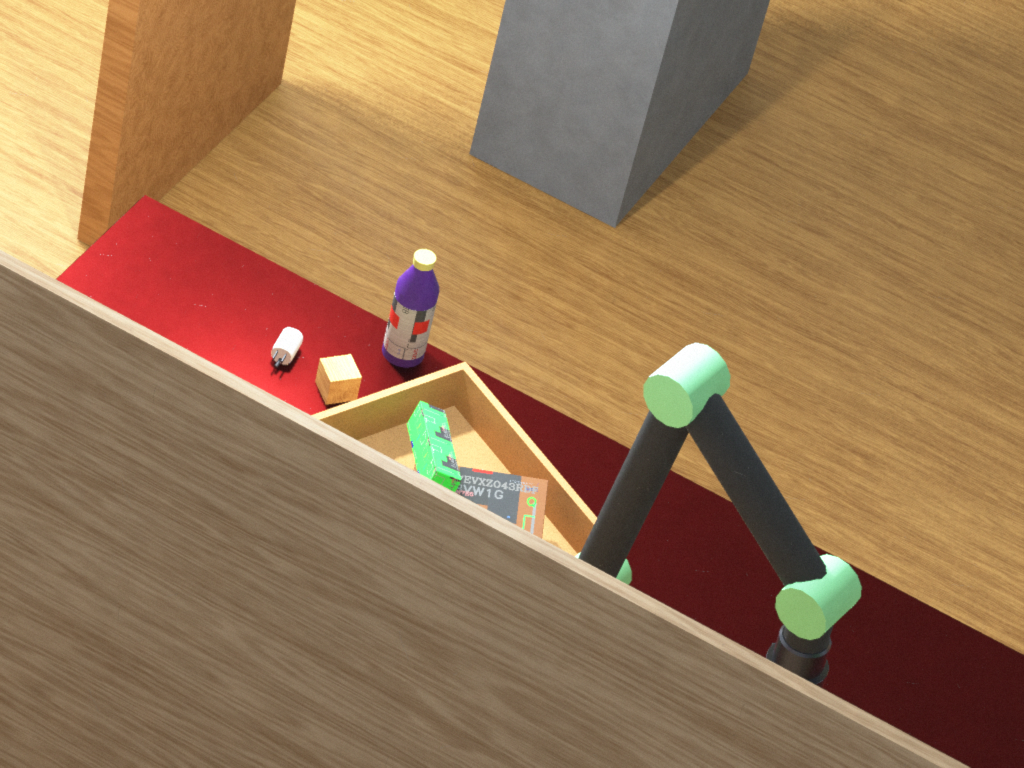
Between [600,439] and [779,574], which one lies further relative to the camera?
[600,439]

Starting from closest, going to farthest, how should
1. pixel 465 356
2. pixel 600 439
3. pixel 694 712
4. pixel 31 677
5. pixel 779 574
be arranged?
pixel 694 712 → pixel 779 574 → pixel 31 677 → pixel 600 439 → pixel 465 356

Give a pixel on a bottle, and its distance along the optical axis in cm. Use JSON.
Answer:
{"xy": [412, 312], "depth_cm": 474.4}

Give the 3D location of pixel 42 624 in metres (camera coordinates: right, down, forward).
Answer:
(-0.596, 0.305, 4.371)

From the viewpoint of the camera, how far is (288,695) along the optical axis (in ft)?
13.82

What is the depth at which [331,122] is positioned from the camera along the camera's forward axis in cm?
628.4

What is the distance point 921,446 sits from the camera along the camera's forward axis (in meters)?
5.97

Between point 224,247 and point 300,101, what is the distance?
1425 mm

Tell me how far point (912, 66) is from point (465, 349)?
1.30m

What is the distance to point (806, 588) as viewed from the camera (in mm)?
4108

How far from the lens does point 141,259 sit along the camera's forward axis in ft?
15.99

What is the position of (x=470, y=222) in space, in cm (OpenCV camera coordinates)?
(-7.4, -28.9, 616.2)

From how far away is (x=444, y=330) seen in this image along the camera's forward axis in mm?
5951

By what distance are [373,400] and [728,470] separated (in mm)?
715

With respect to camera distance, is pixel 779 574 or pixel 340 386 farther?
pixel 340 386

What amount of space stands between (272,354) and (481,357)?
1.19 m

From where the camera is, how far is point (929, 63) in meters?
6.74

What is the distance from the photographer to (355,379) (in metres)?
4.72

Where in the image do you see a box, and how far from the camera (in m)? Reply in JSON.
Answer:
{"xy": [433, 446], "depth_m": 4.541}
